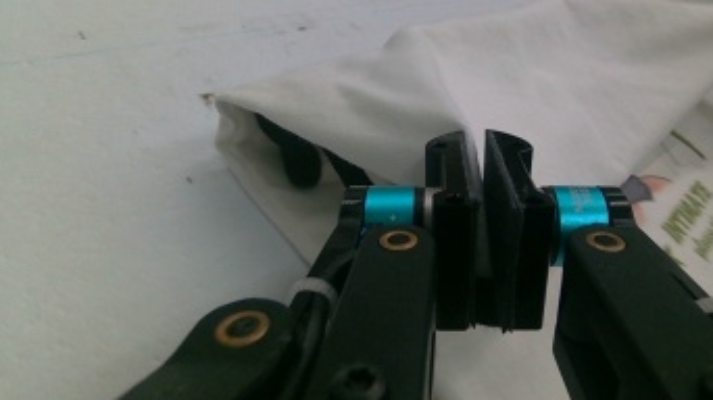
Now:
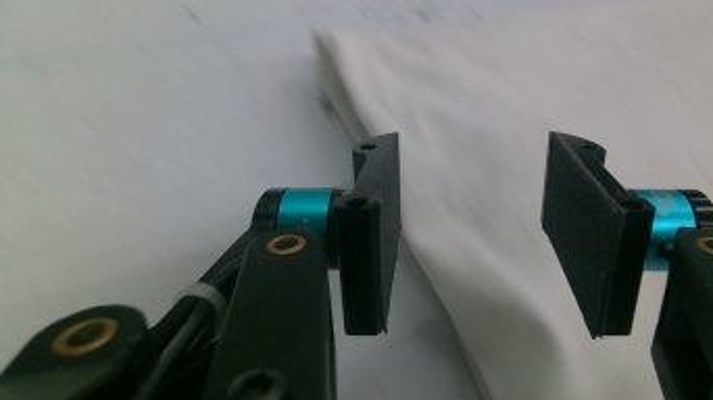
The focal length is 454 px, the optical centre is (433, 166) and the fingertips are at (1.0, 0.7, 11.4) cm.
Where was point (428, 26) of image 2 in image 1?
[308, 38]
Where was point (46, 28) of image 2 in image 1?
out of view
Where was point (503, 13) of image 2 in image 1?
[380, 24]
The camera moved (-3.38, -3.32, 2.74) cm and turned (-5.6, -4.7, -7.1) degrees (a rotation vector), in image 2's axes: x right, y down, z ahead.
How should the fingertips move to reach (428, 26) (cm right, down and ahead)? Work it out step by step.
Same point in image 1: (308, 38)
Lens distortion: small
Corrected for the turn = (308, 38) rotated by (5.6, 4.7, 7.1) degrees = (363, -21)
Parallax in x = 363 - 428 = -65 px
Pixels from centre = 363 - 433 = -70 px
Depth = (focal length · move right - pixels from centre · move ahead) / parallax = (454 · (-3.38) - (-70) · 2.74) / (-65) = (-1534.52 - (-191.8)) / (-65) = -1342.72 / (-65) = 20.7 cm
Right of the camera = (x - centre x) · depth / focal length = (428 - 433) · 20.7 / 454 = -0.2 cm
Down from the camera = (y - centre y) · depth / focal length = (26 - 166) · 20.7 / 454 = -6.4 cm
Offset = (right, down, depth) - fingertips = (-0.2, -6.4, 20.7) - (1.0, 0.7, 11.4) = (-1.2, -7.1, 9.3) cm
Between the fingers? no
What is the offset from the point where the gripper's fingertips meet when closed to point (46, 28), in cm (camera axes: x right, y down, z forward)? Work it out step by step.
Same point in image 1: out of view, so can't triangulate
Estimated depth ≈ 13.6 cm
Right of the camera = (x - centre x) · depth / focal length = (46 - 433) · 13.6 / 454 = -11.6 cm
Down from the camera = (y - centre y) · depth / focal length = (28 - 166) · 13.6 / 454 = -4.1 cm
Offset = (right, down, depth) - fingertips = (-11.6, -4.1, 13.6) - (1.0, 0.7, 11.4) = (-12.6, -4.8, 2.2) cm
Between the fingers? no
